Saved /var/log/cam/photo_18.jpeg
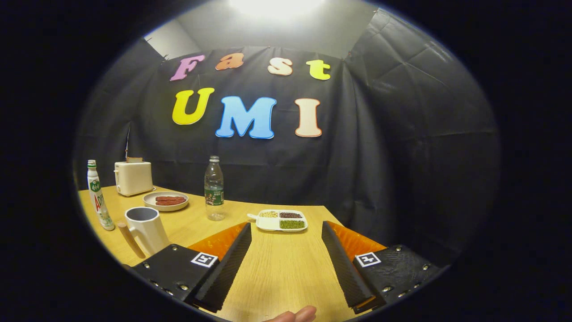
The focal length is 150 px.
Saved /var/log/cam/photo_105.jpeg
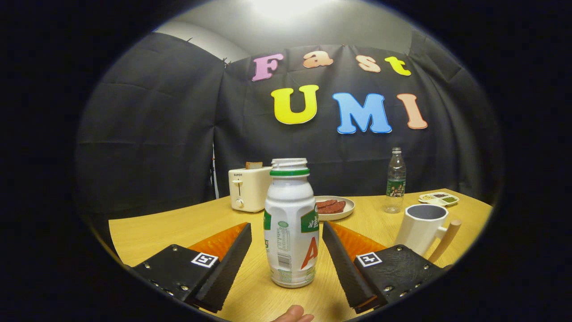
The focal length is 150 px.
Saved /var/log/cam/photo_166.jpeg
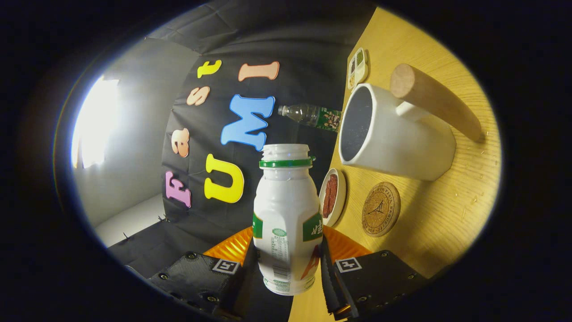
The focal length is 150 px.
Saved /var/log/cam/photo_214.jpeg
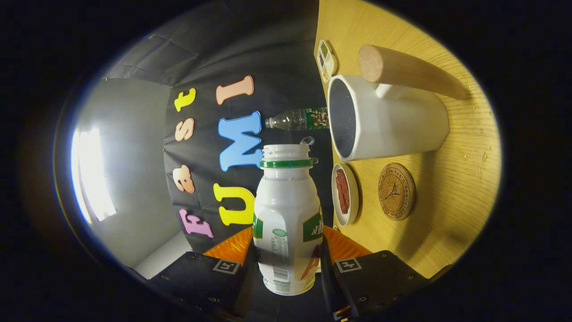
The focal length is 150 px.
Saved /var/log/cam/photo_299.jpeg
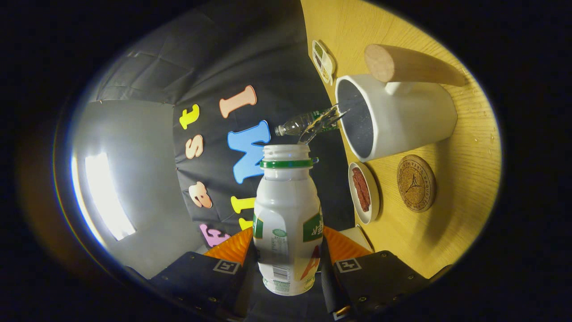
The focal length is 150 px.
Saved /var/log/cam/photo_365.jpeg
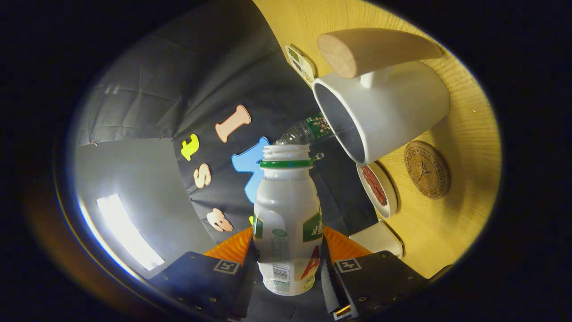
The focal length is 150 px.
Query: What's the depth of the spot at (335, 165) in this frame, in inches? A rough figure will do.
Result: 29 inches
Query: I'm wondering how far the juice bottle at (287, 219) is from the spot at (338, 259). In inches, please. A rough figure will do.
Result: 2 inches
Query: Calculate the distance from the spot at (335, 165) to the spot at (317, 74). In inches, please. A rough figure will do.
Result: 21 inches
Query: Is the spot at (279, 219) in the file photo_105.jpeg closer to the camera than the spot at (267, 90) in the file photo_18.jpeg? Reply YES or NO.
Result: YES
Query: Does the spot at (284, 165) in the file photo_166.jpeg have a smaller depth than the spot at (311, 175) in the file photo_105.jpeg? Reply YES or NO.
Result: YES
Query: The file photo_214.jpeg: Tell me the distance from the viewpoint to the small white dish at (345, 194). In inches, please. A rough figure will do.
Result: 14 inches
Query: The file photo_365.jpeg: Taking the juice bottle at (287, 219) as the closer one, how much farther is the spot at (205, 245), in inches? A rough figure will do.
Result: 42 inches
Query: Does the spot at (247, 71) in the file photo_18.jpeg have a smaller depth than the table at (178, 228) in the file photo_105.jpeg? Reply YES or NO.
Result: NO
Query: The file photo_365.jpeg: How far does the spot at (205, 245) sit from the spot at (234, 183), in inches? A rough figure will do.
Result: 41 inches
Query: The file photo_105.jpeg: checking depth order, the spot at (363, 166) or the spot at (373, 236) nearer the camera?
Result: the spot at (373, 236)
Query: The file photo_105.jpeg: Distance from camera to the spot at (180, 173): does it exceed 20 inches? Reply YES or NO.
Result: YES
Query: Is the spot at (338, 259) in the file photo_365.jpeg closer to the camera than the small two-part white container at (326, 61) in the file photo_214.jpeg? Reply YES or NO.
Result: YES
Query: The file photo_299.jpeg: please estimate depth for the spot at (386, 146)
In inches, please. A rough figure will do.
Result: 3 inches
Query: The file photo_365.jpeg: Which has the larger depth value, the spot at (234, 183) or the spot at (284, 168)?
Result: the spot at (234, 183)
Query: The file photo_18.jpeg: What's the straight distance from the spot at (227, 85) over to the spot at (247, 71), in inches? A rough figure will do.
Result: 7 inches
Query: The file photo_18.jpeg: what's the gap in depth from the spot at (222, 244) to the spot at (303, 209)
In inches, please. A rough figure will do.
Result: 19 inches
